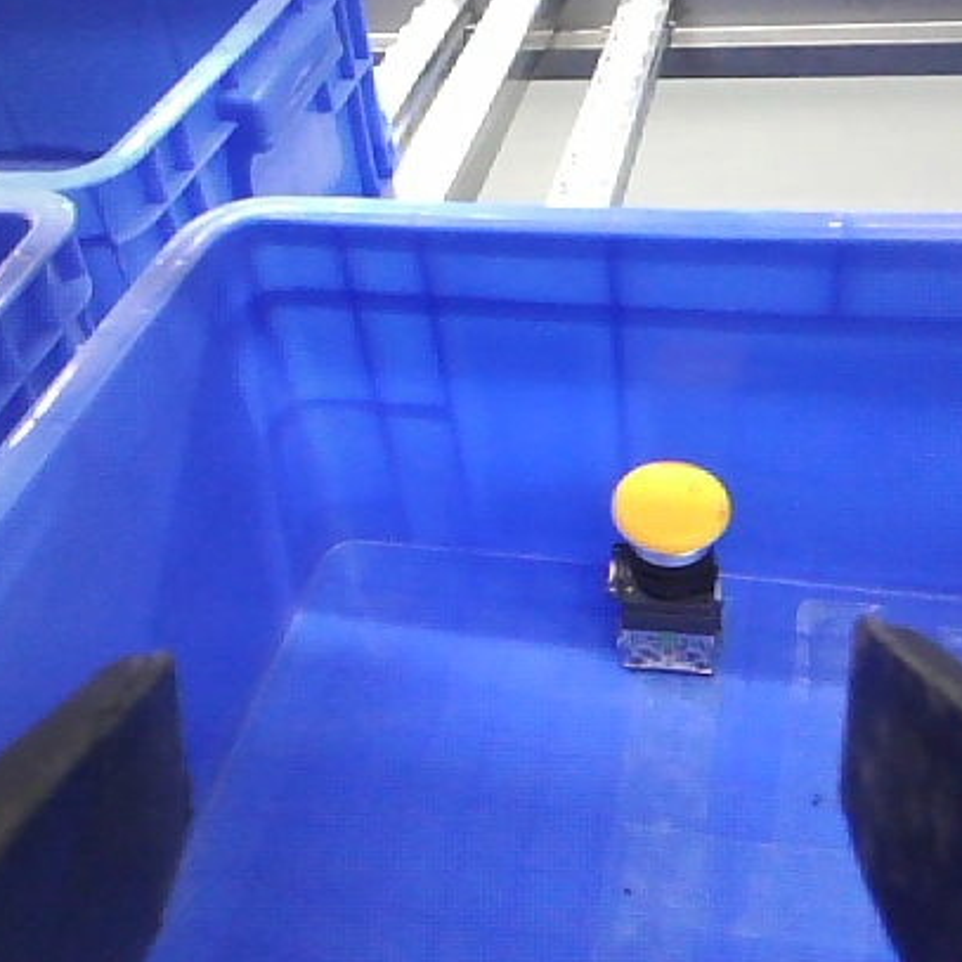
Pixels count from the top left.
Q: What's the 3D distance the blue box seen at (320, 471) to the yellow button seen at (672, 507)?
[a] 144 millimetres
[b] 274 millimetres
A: [a]
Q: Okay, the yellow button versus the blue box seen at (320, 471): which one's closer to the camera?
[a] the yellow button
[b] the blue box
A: [a]
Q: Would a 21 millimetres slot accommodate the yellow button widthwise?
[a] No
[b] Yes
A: [a]
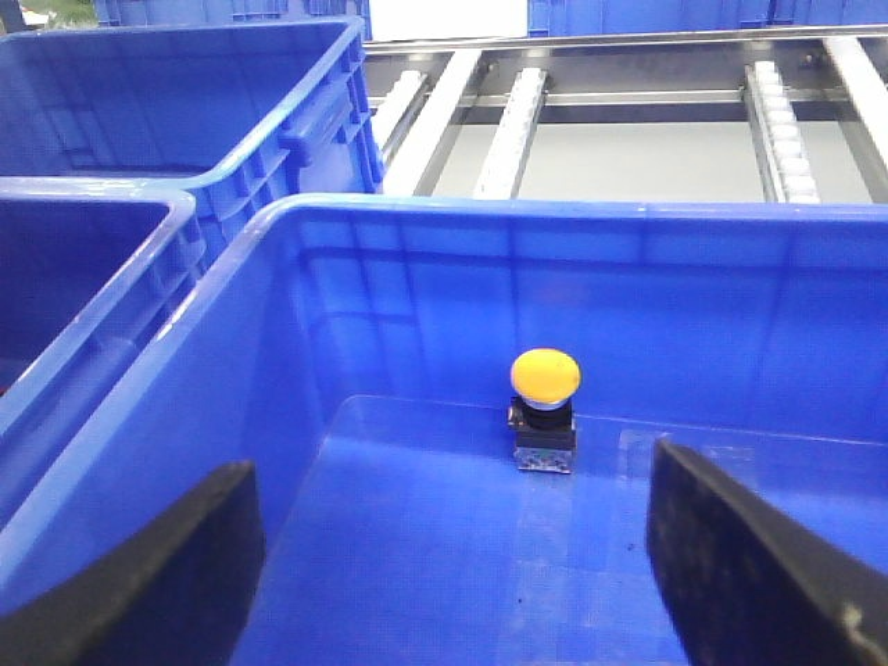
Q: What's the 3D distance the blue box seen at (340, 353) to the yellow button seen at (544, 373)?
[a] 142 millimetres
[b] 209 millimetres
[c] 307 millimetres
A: [a]
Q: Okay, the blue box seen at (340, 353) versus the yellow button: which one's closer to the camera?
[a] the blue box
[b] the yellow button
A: [b]
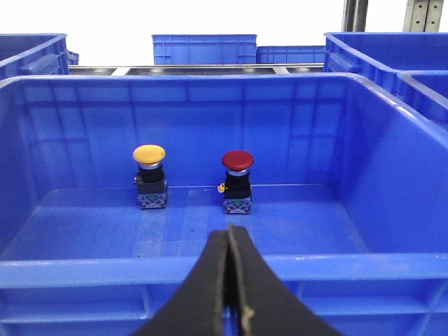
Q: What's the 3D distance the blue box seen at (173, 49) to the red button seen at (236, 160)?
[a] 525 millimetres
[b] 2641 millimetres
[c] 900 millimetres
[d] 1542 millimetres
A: [c]
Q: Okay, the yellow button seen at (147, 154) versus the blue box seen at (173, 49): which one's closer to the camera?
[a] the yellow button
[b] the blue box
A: [a]
